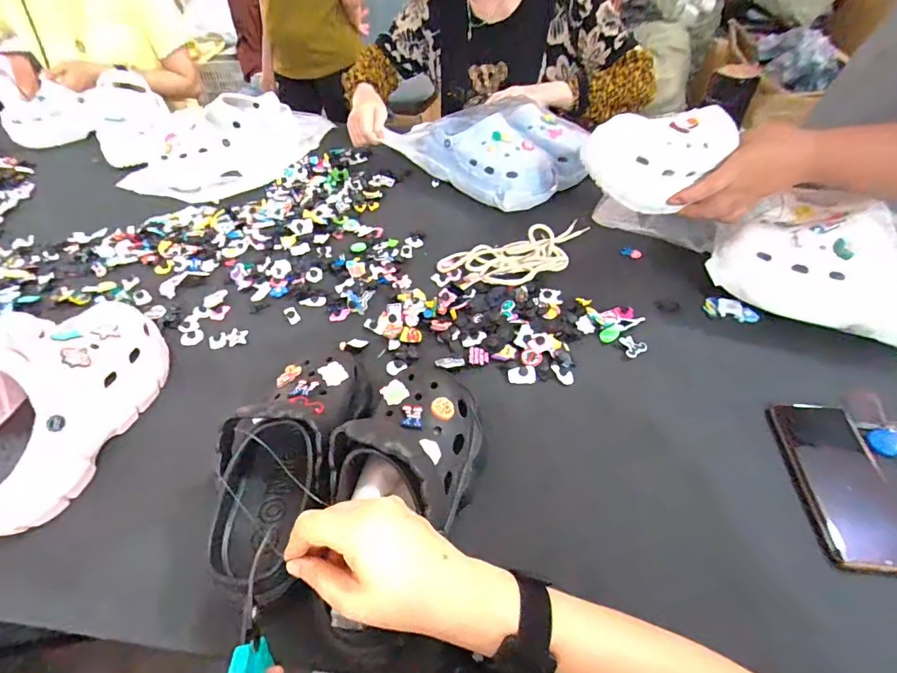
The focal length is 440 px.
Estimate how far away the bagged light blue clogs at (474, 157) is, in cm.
79.6
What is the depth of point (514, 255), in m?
0.644
